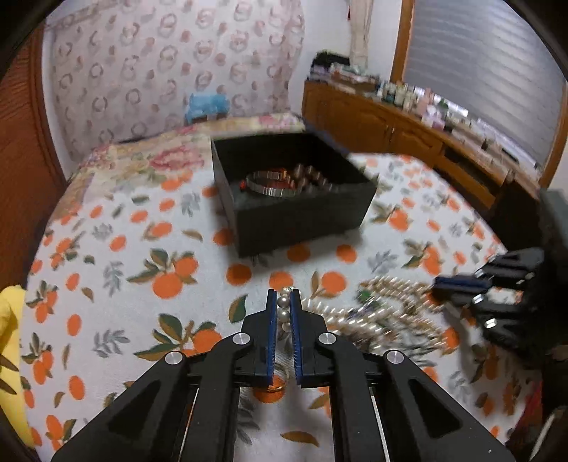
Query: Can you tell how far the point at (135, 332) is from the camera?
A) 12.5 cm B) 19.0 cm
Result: A)
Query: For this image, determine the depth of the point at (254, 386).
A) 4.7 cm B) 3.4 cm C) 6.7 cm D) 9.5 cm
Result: C)
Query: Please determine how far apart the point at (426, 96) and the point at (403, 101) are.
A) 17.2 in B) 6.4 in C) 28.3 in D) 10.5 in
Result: D)
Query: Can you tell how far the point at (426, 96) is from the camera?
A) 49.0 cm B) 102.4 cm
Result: B)
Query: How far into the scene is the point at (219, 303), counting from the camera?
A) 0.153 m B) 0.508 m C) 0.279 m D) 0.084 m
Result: A)
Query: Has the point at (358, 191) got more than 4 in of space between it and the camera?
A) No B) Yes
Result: B)
